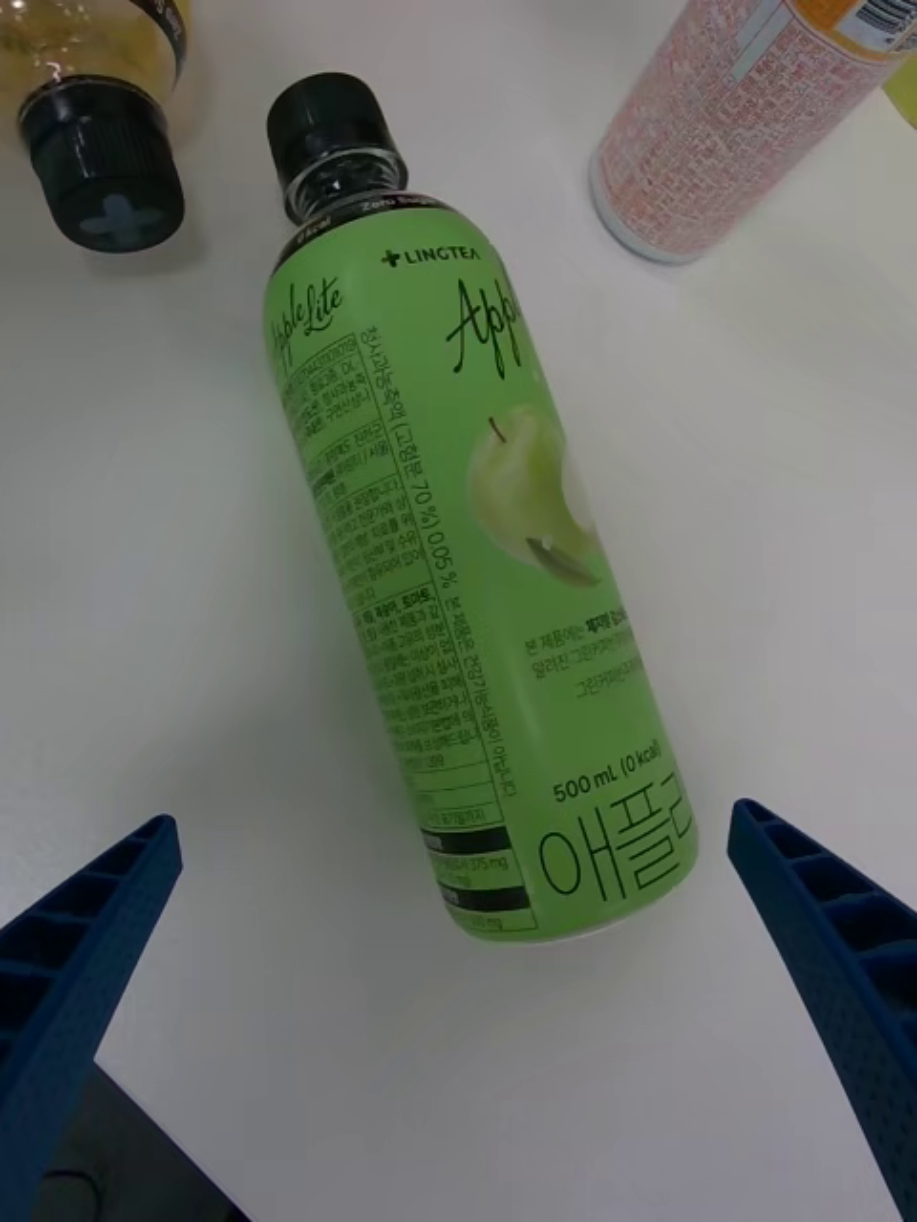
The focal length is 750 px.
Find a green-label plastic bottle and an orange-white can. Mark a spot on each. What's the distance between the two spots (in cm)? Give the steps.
Green-label plastic bottle: pixel (447, 590), depth: about 15.6 cm
Orange-white can: pixel (736, 117), depth: about 19.5 cm
Gap in the image plane: about 14.7 cm
Depth gap = 19.5 - 15.6 = 3.9 cm
Distance = sqrt(gap in the image plane^2 + depth gap^2) = sqrt(14.7^2 + 3.9^2) = 15.2 cm
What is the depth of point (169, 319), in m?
0.20
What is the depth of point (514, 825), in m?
0.15
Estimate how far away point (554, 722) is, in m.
0.15
